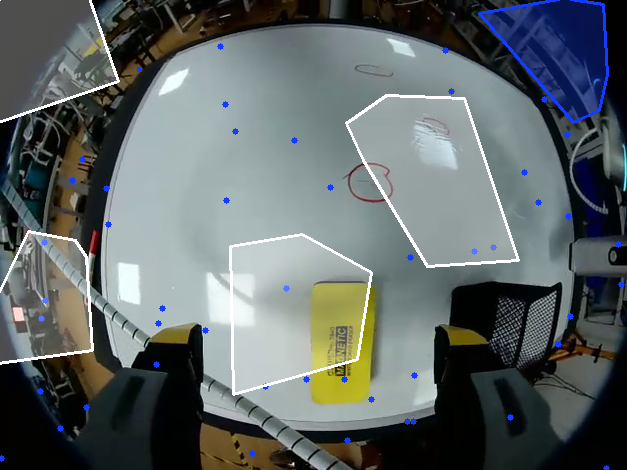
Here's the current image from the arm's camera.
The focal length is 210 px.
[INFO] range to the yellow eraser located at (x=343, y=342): 5.6 inches
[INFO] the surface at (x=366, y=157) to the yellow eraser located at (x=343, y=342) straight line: 6.4 inches
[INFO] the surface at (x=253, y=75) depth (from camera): 7.7 inches
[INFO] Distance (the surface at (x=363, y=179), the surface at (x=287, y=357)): 7.0 inches
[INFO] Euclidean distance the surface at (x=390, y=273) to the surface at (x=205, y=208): 7.3 inches
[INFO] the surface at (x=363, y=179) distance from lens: 7.1 inches
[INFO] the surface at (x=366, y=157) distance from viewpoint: 7.2 inches
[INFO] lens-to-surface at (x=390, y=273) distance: 6.8 inches
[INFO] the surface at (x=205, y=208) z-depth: 7.0 inches
